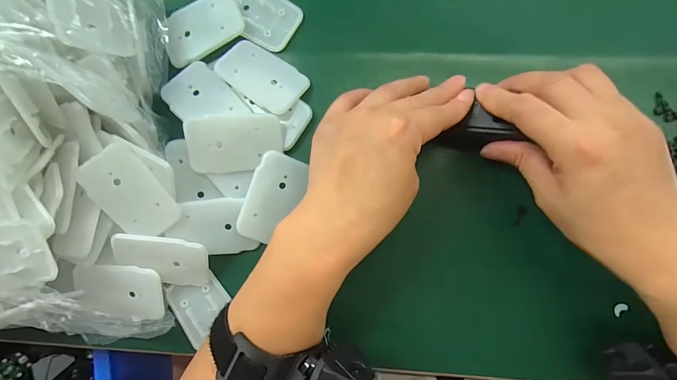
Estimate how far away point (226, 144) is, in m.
0.25
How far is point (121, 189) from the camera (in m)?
0.24
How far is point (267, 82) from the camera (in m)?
0.26
